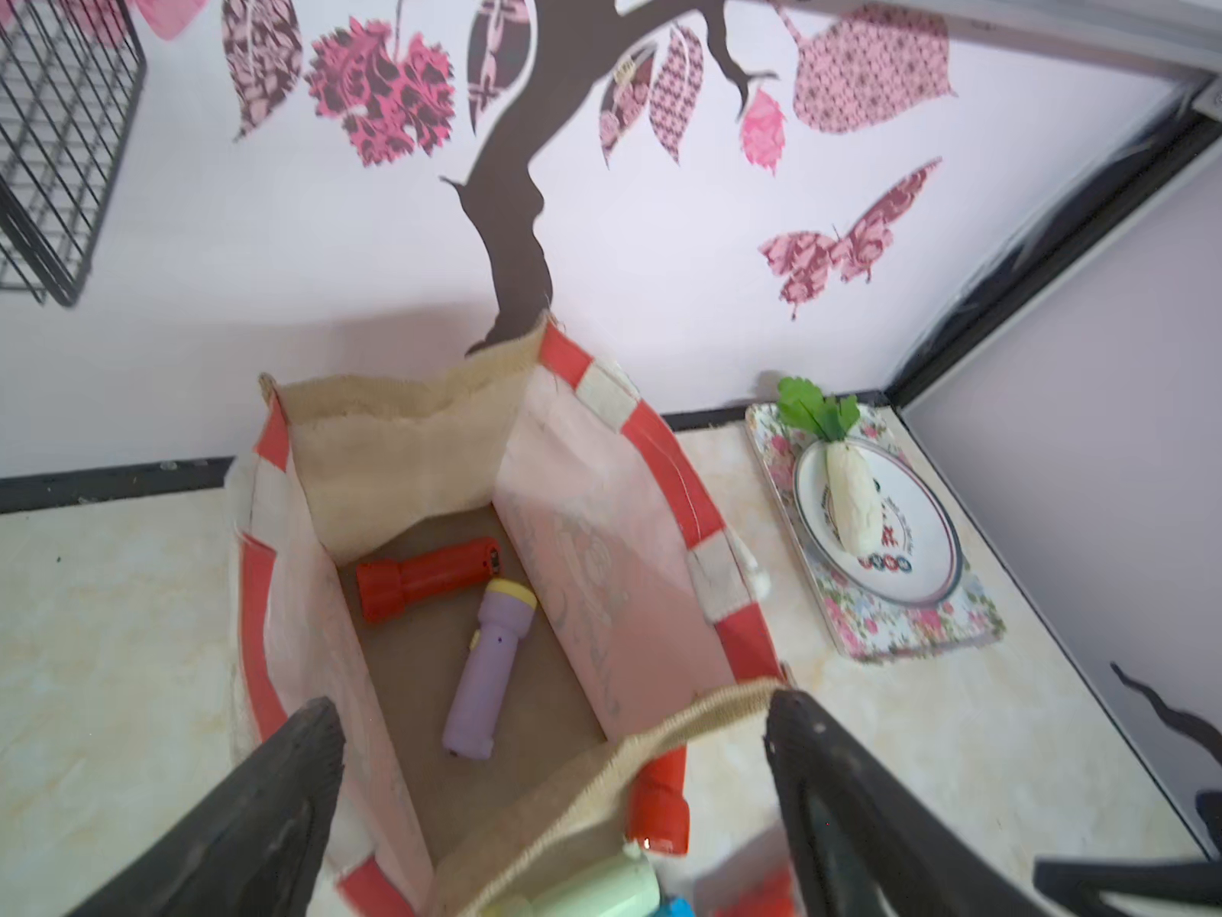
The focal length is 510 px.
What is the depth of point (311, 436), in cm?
28.5
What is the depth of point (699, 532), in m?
0.294
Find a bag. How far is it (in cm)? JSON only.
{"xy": [536, 434], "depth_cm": 39.5}
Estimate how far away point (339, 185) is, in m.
0.344
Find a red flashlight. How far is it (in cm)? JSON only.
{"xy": [393, 584], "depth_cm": 40.6}
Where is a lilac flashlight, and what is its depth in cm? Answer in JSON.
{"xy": [505, 616], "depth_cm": 41.7}
